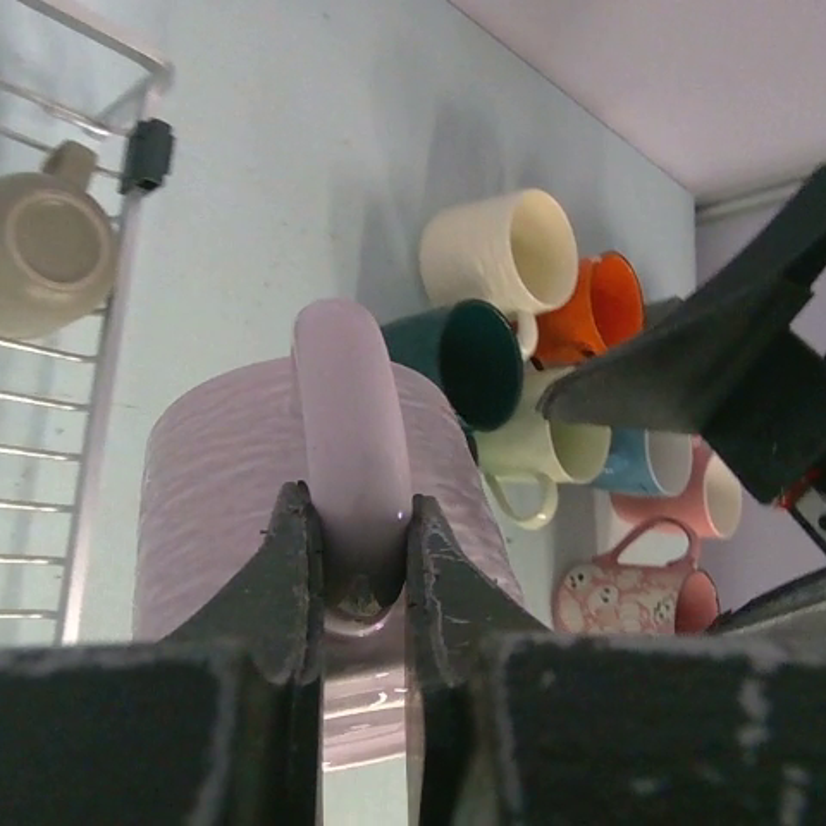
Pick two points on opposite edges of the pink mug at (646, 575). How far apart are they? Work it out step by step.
True size: about 11.9 cm
Edge pixels: (565, 575), (708, 575)
Apparent size = 708 - 565 = 143 px
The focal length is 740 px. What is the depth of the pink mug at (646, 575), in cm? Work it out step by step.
Distance = focal length * true size / apparent size = 740 * 11.9 / 143 = 61.6 cm
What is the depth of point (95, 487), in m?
0.35
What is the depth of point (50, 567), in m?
0.37
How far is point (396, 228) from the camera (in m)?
0.56
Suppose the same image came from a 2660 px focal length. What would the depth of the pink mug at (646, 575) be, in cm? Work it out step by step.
Distance = focal length * true size / apparent size = 2660 * 11.9 / 143 = 221.4 cm
